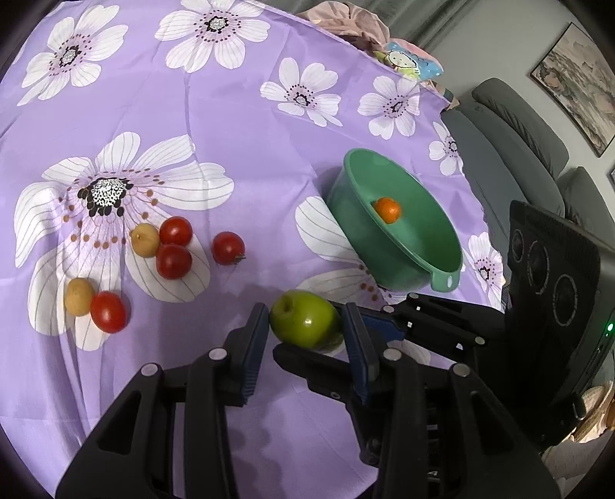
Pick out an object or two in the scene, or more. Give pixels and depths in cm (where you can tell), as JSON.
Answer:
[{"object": "small green apple", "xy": [303, 322], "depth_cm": 11.0}, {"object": "toy", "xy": [407, 61], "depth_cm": 51.3}, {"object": "green bowl", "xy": [346, 207], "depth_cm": 23.8}, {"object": "orange mandarin", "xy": [388, 209], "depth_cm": 33.6}, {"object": "grey sofa", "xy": [510, 126]}]

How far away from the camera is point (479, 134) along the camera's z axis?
27.25 inches

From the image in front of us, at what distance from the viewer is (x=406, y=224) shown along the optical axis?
14.59 inches

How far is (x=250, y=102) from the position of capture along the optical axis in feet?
1.247

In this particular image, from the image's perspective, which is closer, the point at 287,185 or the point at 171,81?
the point at 287,185

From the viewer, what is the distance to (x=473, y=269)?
552 mm

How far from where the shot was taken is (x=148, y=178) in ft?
0.556

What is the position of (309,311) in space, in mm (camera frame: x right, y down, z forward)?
(0, 29, 113)

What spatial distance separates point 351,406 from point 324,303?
55 millimetres

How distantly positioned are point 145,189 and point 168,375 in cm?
16.0

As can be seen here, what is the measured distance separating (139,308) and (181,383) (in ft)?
0.360

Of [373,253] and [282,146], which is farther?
[282,146]

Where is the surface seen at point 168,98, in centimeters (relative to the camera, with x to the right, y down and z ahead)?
(-22.5, -24.6, 27.1)

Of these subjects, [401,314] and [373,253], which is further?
[373,253]

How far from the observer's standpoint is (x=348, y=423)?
0.154m

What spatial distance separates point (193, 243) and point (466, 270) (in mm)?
590

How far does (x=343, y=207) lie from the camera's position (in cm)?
24.3

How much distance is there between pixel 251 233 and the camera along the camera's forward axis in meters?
0.216
